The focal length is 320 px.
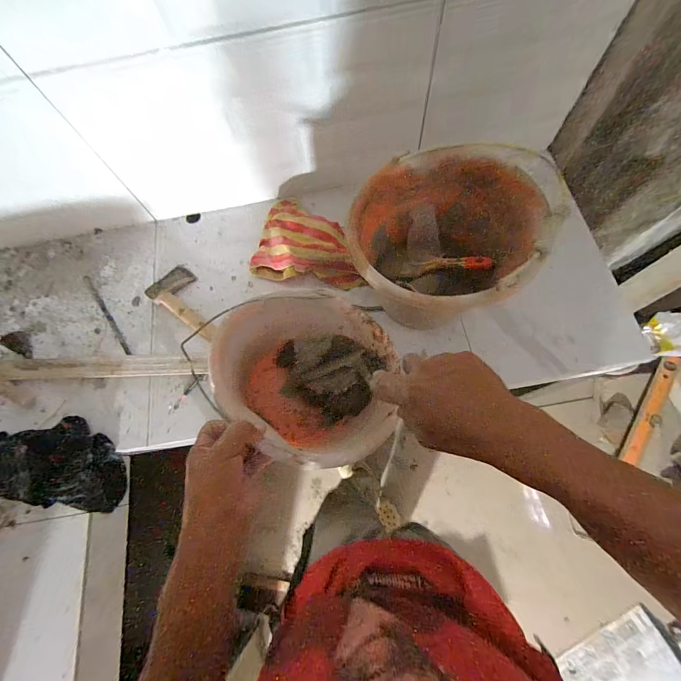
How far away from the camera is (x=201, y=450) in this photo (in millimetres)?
340

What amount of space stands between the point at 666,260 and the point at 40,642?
209.7 cm

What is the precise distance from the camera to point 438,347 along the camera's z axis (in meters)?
0.619

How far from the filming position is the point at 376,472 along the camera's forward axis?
1.294m

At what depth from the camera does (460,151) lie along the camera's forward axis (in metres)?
0.513

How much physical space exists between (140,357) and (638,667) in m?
1.801

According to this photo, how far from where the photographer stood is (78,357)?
2.097 ft

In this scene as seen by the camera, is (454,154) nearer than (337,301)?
No

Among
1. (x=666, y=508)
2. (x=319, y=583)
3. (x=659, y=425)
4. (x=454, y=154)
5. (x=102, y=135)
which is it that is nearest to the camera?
(x=666, y=508)

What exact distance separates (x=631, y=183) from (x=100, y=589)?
1552 millimetres

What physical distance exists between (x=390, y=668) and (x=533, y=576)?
4.450ft

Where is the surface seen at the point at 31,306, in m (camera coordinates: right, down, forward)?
(-0.670, -0.073, 0.702)

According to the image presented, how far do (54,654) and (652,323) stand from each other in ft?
6.459

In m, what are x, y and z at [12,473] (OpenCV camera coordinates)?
(-0.567, 0.230, 0.558)

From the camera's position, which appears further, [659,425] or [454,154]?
[659,425]

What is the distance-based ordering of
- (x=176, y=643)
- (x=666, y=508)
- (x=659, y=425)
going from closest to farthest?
(x=666, y=508) → (x=176, y=643) → (x=659, y=425)

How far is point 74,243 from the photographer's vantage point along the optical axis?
0.733 meters

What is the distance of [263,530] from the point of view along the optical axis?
1.241 metres

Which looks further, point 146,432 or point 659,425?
point 659,425

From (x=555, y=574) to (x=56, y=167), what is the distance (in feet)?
7.067

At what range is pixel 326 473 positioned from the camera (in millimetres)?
1339

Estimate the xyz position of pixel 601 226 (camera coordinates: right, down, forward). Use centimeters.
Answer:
(86.0, -37.5, 106.3)

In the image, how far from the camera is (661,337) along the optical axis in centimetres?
130.0
